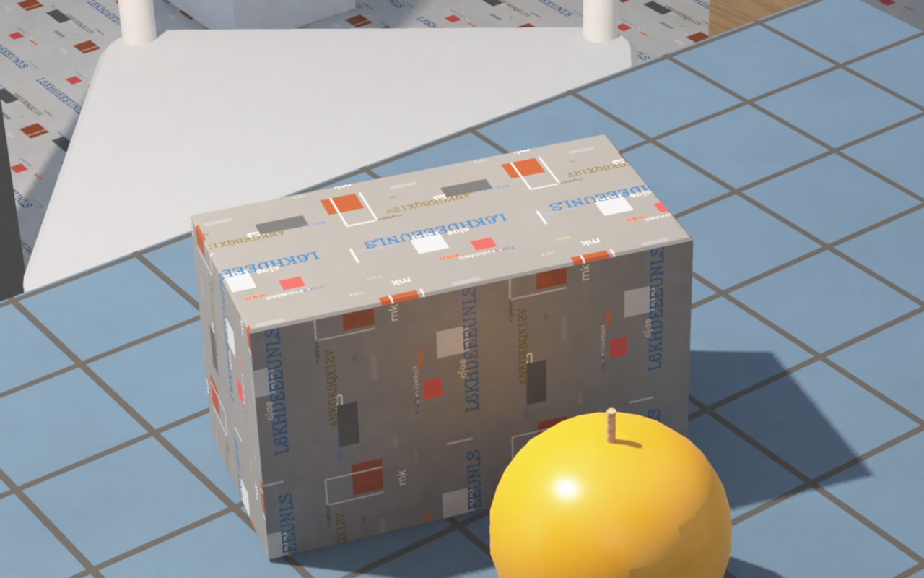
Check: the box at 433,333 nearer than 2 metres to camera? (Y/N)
Y
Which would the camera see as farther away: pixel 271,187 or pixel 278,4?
pixel 278,4
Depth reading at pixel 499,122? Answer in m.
0.97 metres
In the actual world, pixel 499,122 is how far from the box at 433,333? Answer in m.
0.26 metres
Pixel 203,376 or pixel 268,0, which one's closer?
pixel 203,376
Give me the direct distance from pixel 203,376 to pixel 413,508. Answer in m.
0.11 metres
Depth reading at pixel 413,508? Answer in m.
0.75 metres
